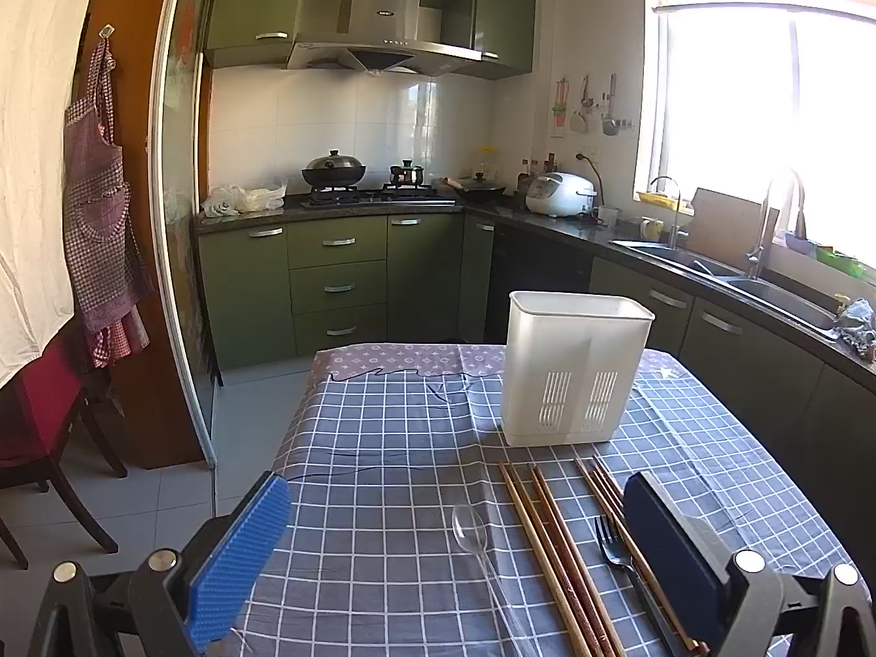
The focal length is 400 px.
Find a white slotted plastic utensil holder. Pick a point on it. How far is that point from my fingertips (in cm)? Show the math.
Where the fingertips would meet: at (454, 469), depth ≈ 13.1 cm
White slotted plastic utensil holder: at (572, 370), depth ≈ 38.4 cm
Forward = object depth − fingertip depth = 38.4 − 13.1 = 25.3 cm
Right of the fingertips ≈ 11.6 cm
Down from the fingertips ≈ -2.9 cm
Straight-line distance = √(forward² + right² + down²) = √(25.3² + 11.6² + (-2.9)²) = 28.0 cm
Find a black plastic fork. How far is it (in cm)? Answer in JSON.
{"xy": [650, 606], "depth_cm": 24.6}
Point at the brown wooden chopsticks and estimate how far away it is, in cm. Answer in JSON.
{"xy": [557, 564], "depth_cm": 29.0}
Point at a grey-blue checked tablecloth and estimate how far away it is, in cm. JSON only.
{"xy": [366, 447], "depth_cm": 41.6}
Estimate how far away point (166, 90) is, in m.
0.801
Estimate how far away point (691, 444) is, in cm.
44.0
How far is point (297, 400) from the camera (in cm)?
172.1
